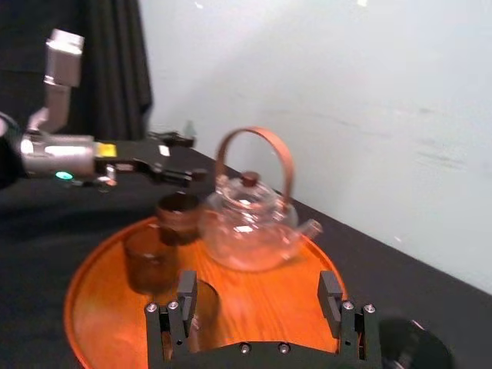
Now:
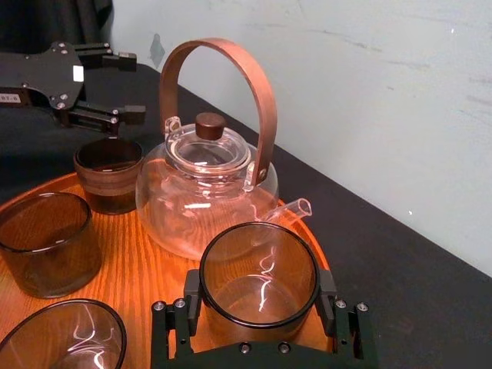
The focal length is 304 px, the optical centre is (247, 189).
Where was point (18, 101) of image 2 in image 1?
[130, 169]
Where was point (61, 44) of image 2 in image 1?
[152, 134]
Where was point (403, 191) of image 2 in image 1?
[389, 223]
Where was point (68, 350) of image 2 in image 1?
hidden
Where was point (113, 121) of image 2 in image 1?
[189, 178]
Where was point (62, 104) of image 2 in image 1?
[159, 169]
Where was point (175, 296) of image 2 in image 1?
[232, 293]
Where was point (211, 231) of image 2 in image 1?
[254, 248]
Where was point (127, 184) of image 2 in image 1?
[191, 222]
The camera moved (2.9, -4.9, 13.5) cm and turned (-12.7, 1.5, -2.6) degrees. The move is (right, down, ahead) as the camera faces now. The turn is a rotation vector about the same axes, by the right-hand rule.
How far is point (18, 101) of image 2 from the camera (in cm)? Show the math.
Match in image 1: (130, 169)
Lens distortion: small
With the camera's turn undone = (130, 169) rotated by (12.7, -1.5, 2.6) degrees = (118, 93)
Shift in x = 118 - 18 = 100 px
Pixels from centre = 118 - 247 = -129 px
Depth = (focal length * move right - pixels from centre * move ahead) / shift = (304 * 2.9 - (-129) * 13.5) / 100 = (881.6 - (-1741.5)) / 100 = 2623.1 / 100 = 26.2 cm
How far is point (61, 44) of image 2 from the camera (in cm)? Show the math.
Match in image 1: (152, 134)
Lens distortion: small
With the camera's turn undone = (152, 134) rotated by (12.7, -1.5, 2.6) degrees = (141, 54)
Shift in x = 141 - 61 = 80 px
Pixels from centre = 141 - 247 = -106 px
Depth = (focal length * move right - pixels from centre * move ahead) / shift = (304 * 2.9 - (-106) * 13.5) / 80 = (881.6 - (-1431)) / 80 = 2312.6 / 80 = 28.9 cm
